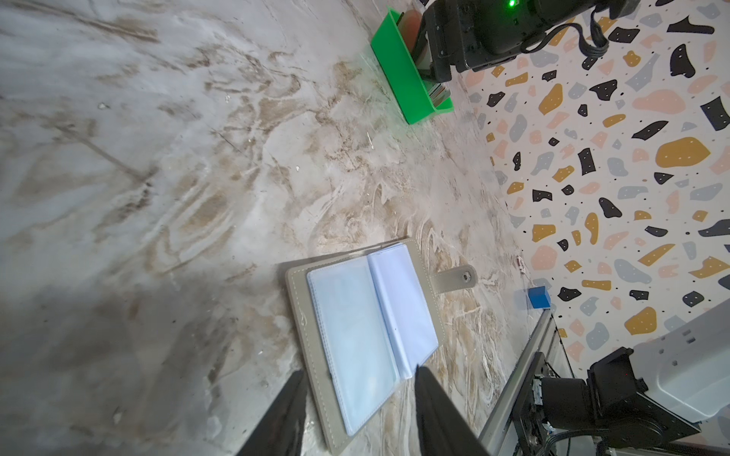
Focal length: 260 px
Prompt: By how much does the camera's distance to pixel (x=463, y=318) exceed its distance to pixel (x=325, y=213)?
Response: 111 mm

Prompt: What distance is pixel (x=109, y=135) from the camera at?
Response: 119 mm

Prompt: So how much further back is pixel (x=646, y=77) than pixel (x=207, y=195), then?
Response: 373 mm

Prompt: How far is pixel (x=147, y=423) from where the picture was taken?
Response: 102 mm

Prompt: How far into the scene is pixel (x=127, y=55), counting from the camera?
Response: 133 mm

